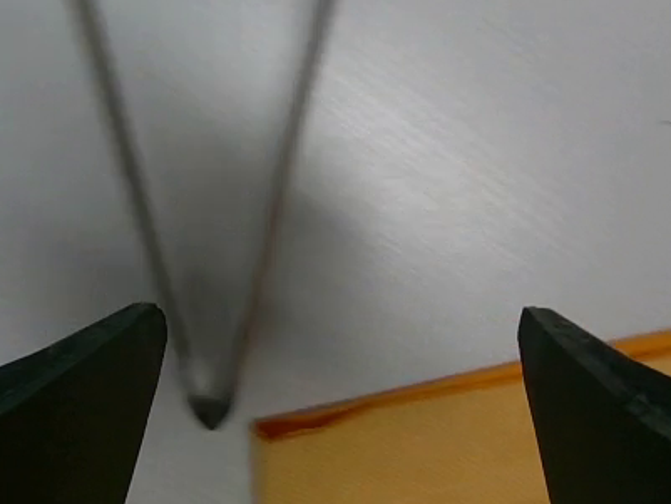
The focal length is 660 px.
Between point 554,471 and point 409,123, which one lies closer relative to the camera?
point 554,471

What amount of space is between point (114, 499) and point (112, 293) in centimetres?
13.4

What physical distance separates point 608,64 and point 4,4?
225mm

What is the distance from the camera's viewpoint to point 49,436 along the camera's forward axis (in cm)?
10.1

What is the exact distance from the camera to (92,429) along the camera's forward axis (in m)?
0.117

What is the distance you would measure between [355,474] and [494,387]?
68 millimetres

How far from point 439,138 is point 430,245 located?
4.2cm

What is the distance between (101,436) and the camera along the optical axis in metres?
0.120

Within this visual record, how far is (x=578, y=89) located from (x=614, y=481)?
0.197 m

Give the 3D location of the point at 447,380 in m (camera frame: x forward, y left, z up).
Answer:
(0.268, -0.046, -0.053)

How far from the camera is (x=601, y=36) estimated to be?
25.2 centimetres

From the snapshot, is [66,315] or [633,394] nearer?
[633,394]

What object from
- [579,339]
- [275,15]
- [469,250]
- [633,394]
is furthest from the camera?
[469,250]

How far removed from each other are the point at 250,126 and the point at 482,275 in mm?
108

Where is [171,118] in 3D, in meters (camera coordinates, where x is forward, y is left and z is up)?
(0.241, 0.059, 0.049)

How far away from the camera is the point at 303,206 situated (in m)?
0.251

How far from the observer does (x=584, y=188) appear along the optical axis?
26.2 centimetres

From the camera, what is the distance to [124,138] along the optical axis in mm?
241

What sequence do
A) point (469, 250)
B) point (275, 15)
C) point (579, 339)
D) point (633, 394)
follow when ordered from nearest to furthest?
point (633, 394) < point (579, 339) < point (275, 15) < point (469, 250)

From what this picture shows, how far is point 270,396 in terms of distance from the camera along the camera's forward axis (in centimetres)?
26.2

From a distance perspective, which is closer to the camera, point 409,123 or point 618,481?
point 618,481

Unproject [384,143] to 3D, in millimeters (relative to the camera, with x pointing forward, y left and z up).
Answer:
(250, -19, 42)

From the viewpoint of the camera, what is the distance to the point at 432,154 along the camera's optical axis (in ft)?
0.830
